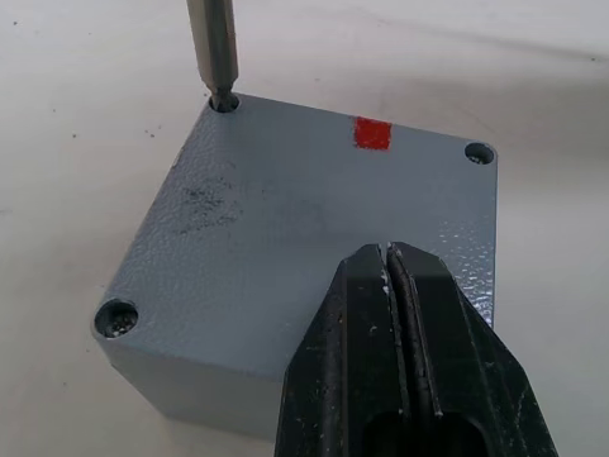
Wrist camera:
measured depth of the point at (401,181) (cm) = 11.6
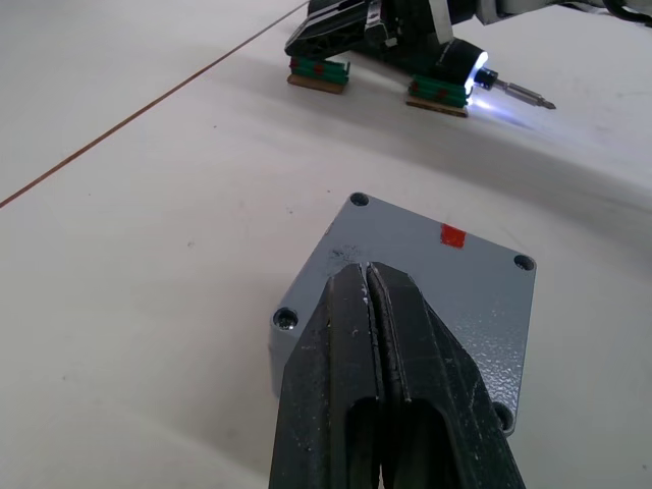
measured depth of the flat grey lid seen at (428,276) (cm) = 13.8
